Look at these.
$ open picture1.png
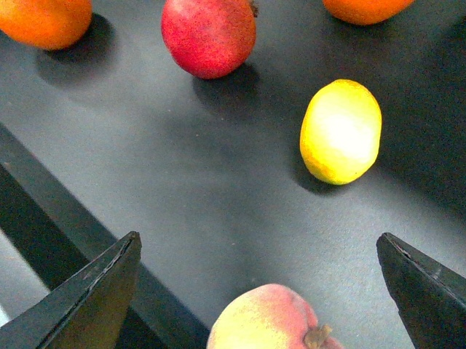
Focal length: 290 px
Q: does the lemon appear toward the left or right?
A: right
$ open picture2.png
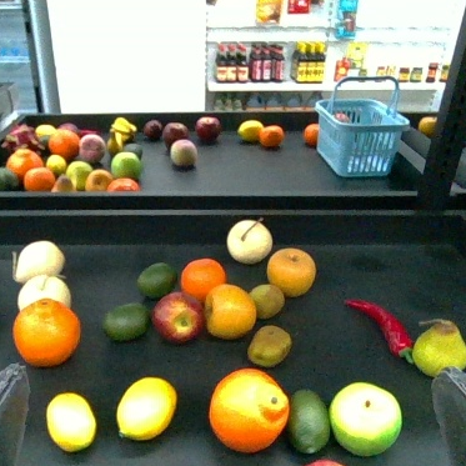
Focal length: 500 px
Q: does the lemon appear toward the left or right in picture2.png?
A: left
